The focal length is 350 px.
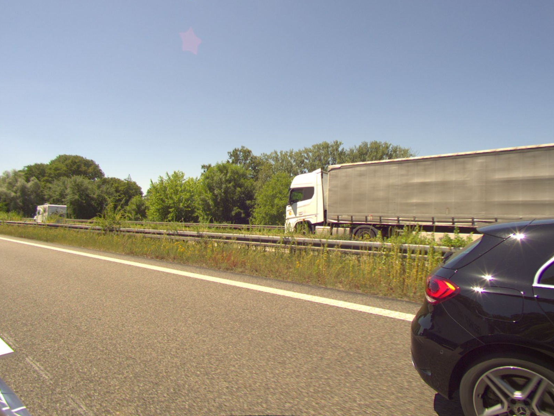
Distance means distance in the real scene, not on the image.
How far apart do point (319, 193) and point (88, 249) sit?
11.0 m

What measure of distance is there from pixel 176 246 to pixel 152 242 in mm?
1791

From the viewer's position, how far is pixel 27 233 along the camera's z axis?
817 inches

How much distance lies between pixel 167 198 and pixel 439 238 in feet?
151

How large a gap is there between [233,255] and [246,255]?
2.48ft

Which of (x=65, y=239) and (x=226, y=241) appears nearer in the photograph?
(x=226, y=241)

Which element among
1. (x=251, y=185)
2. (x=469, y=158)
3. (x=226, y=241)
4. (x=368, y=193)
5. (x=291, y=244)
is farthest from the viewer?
(x=251, y=185)

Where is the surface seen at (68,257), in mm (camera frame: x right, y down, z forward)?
(-6944, 1604, 11270)

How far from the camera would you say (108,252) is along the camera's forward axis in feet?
41.6

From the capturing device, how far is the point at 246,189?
46644mm

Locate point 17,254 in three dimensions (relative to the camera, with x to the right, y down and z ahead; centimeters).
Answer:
(-942, 165, 1223)

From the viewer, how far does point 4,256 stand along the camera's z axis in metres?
11.6

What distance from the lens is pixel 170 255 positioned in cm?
1101

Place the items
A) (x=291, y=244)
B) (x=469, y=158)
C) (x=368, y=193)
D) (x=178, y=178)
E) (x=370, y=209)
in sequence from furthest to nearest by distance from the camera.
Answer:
(x=178, y=178) → (x=368, y=193) → (x=370, y=209) → (x=469, y=158) → (x=291, y=244)

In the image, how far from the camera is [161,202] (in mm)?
55727

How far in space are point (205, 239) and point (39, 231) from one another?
15008 millimetres

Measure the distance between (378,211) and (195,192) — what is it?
121 feet

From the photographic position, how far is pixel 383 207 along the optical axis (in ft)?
52.3

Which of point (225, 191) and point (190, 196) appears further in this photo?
point (190, 196)

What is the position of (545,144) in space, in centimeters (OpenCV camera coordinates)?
(939, -218, 1245)

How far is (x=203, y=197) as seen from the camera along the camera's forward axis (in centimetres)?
4696

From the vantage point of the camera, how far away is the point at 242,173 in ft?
163

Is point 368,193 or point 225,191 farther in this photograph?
point 225,191
